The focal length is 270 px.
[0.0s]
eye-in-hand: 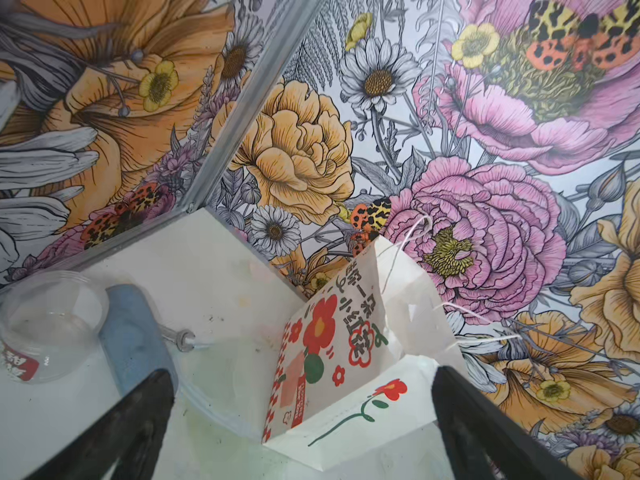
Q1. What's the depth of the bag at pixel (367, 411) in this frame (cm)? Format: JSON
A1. {"estimate_cm": 35.2}

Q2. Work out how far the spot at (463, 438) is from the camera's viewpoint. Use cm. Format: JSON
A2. {"estimate_cm": 8.6}

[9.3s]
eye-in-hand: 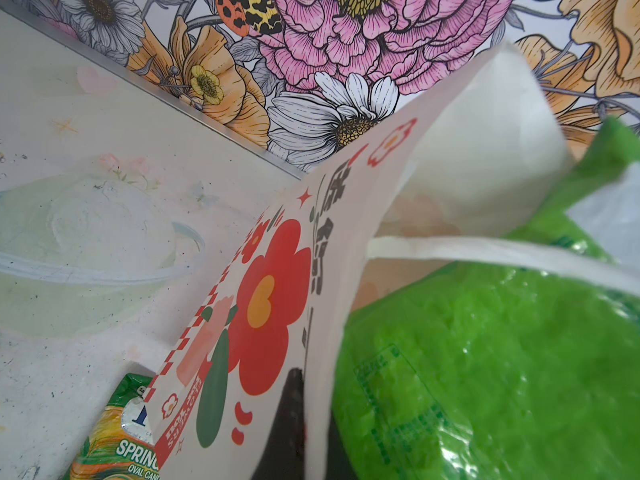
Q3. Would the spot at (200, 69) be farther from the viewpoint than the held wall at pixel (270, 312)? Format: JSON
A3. {"estimate": true}

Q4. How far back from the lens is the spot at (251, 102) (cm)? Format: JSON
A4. {"estimate_cm": 46.3}

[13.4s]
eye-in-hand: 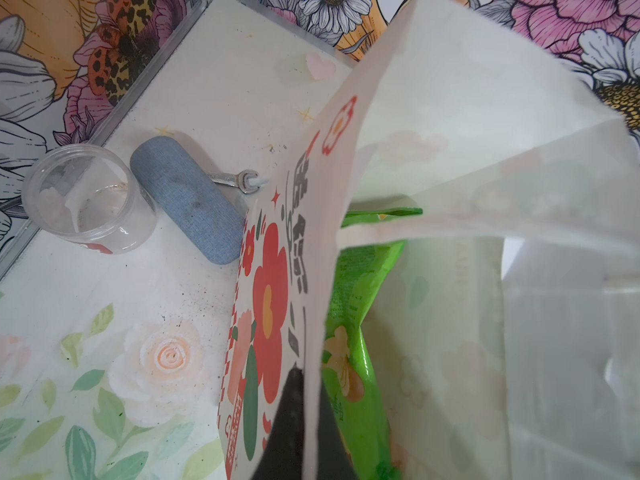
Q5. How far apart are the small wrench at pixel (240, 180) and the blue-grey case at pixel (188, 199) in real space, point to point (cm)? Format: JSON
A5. {"estimate_cm": 7.6}

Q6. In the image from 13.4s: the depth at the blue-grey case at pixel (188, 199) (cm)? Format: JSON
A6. {"estimate_cm": 28.9}

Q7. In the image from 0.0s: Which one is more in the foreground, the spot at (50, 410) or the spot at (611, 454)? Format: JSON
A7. {"estimate": "spot at (50, 410)"}

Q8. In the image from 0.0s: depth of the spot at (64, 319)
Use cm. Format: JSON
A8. {"estimate_cm": 31.8}

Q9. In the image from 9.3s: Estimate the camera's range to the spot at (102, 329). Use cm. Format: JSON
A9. {"estimate_cm": 29.7}

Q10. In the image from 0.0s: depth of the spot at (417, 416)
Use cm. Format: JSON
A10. {"estimate_cm": 32.6}

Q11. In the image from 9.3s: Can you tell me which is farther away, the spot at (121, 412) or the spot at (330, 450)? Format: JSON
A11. {"estimate": "spot at (121, 412)"}

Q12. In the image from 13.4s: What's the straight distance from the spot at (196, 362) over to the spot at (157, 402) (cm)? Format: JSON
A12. {"estimate_cm": 5.0}

